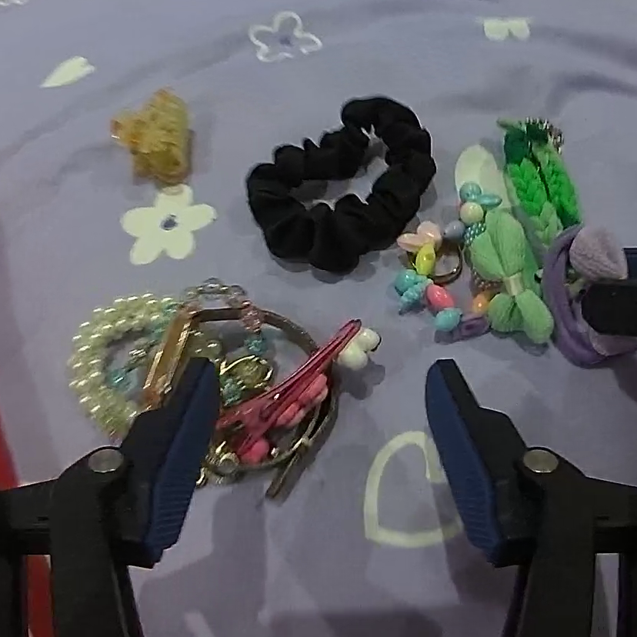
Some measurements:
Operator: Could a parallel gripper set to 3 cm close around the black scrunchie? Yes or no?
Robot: no
